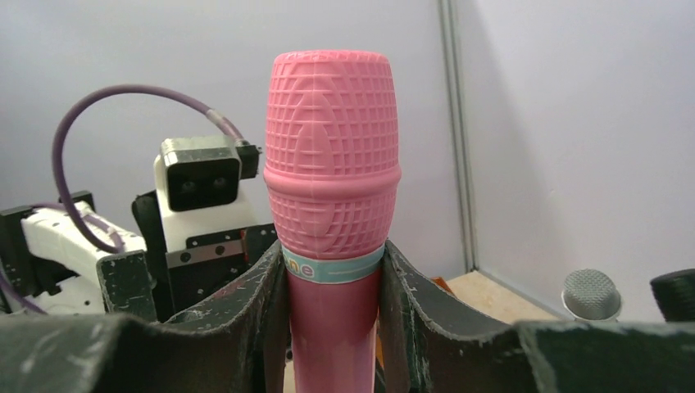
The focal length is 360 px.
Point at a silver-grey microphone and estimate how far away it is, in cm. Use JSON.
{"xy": [592, 299], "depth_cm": 32.2}
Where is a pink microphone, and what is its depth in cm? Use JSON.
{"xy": [331, 173], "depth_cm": 9.6}
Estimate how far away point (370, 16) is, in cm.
79.7
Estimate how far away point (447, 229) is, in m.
0.973
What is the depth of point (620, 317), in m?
0.631
